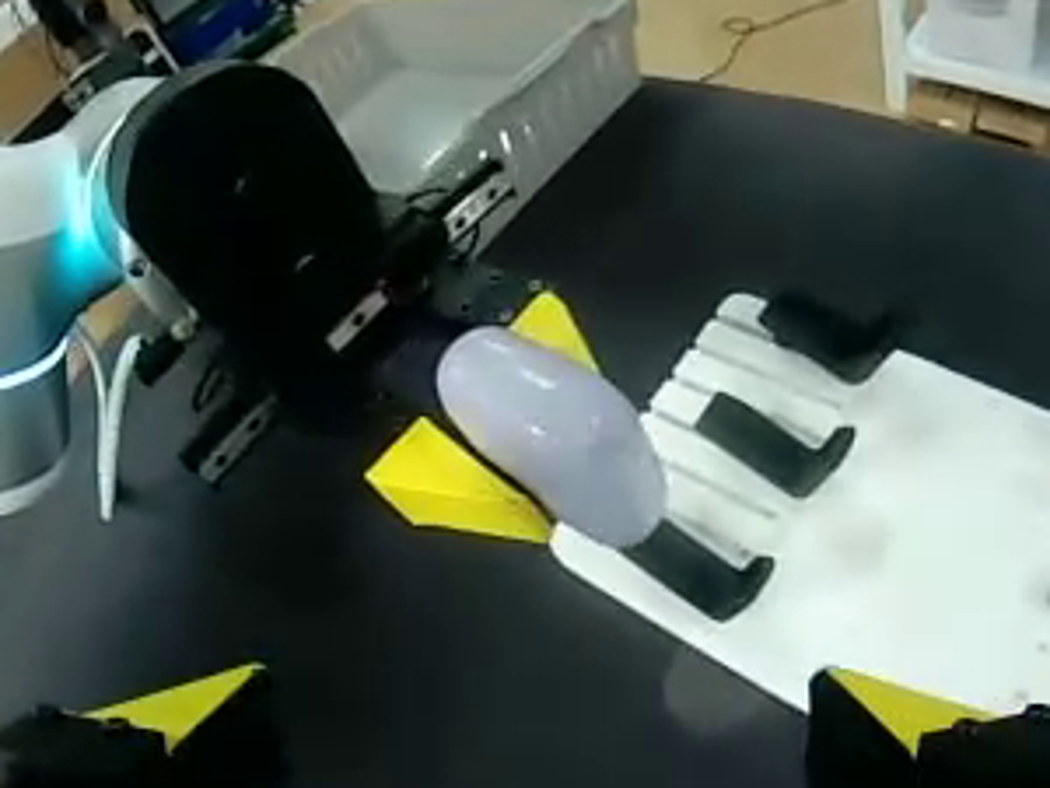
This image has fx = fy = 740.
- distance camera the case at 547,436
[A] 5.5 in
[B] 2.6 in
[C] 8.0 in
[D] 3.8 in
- [A]
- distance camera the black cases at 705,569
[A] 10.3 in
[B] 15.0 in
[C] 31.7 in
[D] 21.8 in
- [A]
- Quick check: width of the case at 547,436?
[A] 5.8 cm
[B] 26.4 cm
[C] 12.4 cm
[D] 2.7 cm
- [D]
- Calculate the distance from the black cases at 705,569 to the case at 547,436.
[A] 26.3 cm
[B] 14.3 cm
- [B]
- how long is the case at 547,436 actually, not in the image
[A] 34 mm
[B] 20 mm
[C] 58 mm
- [C]
